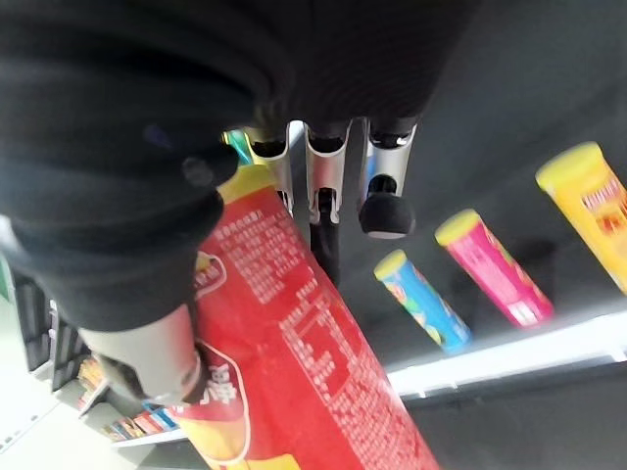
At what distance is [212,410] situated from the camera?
8.3 cm

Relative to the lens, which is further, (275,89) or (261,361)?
(261,361)

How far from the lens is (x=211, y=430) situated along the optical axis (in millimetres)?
84

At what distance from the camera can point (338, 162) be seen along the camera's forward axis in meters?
0.134

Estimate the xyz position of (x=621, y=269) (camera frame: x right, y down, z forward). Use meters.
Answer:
(0.334, 0.019, 0.317)

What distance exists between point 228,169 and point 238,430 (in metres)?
0.066

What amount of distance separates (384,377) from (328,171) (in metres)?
0.087

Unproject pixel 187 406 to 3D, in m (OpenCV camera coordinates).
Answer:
(-0.030, 0.042, 0.083)

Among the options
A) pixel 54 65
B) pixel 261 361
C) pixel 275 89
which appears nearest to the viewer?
pixel 54 65

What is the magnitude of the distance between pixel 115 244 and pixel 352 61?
0.058 meters

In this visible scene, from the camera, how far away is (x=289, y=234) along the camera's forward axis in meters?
0.100

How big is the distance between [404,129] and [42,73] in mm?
98

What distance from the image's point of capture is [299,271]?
97mm

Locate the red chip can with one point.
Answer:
[304,362]

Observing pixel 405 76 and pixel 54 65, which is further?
pixel 405 76

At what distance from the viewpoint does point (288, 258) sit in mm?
96

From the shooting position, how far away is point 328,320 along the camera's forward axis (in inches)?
3.93

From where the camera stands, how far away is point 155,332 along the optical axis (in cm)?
6.4
